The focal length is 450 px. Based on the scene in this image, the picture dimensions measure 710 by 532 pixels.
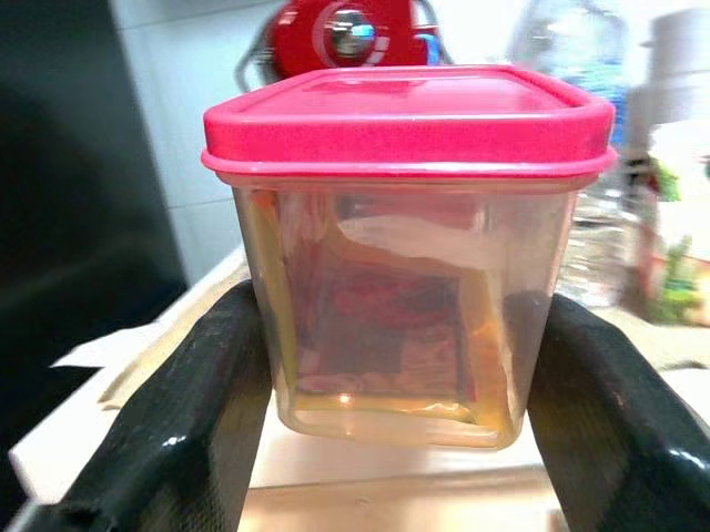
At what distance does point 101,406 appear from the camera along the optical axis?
0.772 feet

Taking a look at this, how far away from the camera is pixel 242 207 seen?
7.1cm

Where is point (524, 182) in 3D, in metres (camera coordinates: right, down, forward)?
(0.022, -0.011, 0.061)

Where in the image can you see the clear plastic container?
(399, 289)

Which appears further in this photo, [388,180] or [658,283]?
[658,283]

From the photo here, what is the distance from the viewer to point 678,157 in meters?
0.242

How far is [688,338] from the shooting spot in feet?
0.768

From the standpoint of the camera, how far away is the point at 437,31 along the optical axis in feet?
1.790

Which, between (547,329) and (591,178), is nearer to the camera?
(591,178)

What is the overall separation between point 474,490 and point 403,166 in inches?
8.93

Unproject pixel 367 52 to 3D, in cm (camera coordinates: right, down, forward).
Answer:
(1.1, -22.9, 49.6)

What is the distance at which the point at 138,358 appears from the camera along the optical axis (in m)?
0.274

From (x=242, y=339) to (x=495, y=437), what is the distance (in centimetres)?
5.5

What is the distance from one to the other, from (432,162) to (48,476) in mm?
263

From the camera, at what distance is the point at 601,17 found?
254 mm

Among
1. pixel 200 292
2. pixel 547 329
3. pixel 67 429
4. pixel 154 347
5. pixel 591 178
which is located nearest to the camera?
pixel 591 178

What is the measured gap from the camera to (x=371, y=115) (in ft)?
0.198

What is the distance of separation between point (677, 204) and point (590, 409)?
8.77 inches
